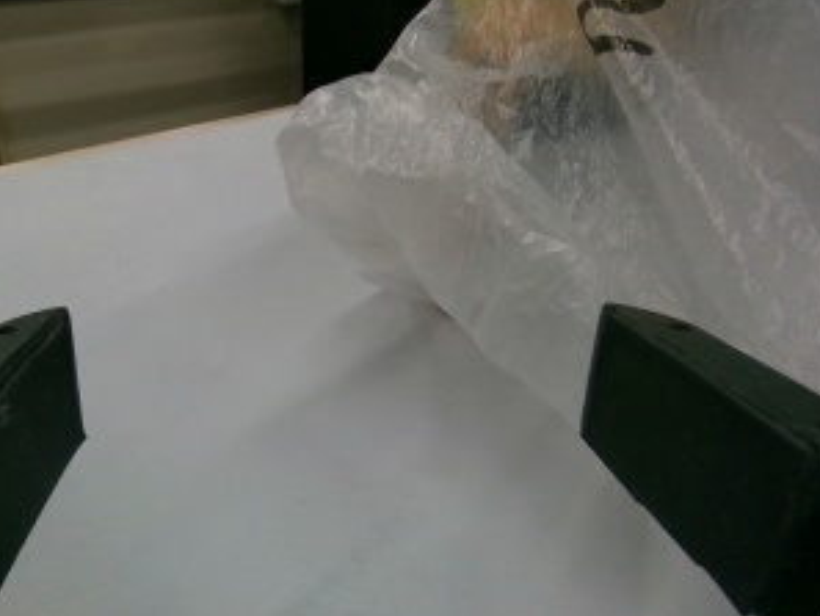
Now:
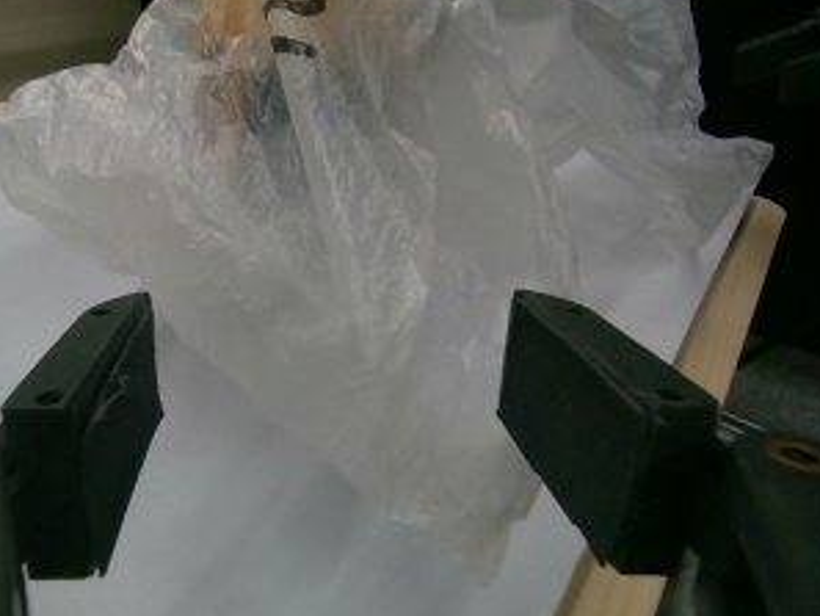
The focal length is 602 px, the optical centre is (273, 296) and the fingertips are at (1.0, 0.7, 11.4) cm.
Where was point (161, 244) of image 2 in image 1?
[473, 248]
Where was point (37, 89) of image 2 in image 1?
[329, 94]
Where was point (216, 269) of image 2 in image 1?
[545, 275]
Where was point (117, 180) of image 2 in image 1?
[431, 181]
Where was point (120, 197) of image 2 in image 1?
[431, 199]
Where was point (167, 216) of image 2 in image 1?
[487, 219]
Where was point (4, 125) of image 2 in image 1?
[307, 127]
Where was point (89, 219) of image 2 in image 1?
[384, 222]
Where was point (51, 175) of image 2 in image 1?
[356, 176]
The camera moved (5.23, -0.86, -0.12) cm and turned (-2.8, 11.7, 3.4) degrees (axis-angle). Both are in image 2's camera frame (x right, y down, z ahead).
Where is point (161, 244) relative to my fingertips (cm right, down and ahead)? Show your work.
In image 1: (473, 248)
Lens distortion: small
Corrected for the turn = (473, 248) rotated by (2.8, -11.7, -3.4) degrees = (340, 213)
Shift in x = 340 - 161 = 179 px
Pixels from centre = 340 - 273 = 67 px
Depth = (focal length · move right - pixels from centre · move ahead) / shift = (602 · 5.23 - 67 · (-0.12)) / 179 = (3148.46 - (-8.04)) / 179 = 3156.5 / 179 = 17.6 cm
Right of the camera = (x - centre x) · depth / focal length = (161 - 273) · 17.6 / 602 = -3.3 cm
Down from the camera = (y - centre y) · depth / focal length = (244 - 296) · 17.6 / 602 = -1.5 cm
Offset = (right, down, depth) - fingertips = (-3.3, -1.5, 17.6) - (1.0, 0.7, 11.4) = (-4.3, -2.2, 6.2) cm
Between the fingers? no
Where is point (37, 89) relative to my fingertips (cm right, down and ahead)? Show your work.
In image 1: (329, 94)
Lens distortion: small
Corrected for the turn = (329, 94) rotated by (2.8, -11.7, -3.4) degrees = (192, 60)
Shift in x = 192 - 37 = 155 px
Pixels from centre = 192 - 273 = -81 px
Depth = (focal length · move right - pixels from centre · move ahead) / shift = (602 · 5.23 - (-81) · (-0.12)) / 155 = (3148.46 - 9.72) / 155 = 3138.74 / 155 = 20.2 cm
Right of the camera = (x - centre x) · depth / focal length = (37 - 273) · 20.2 / 602 = -7.9 cm
Down from the camera = (y - centre y) · depth / focal length = (89 - 296) · 20.2 / 602 = -6.9 cm
Offset = (right, down, depth) - fingertips = (-7.9, -6.9, 20.2) - (1.0, 0.7, 11.4) = (-8.9, -7.6, 8.8) cm
Between the fingers? no
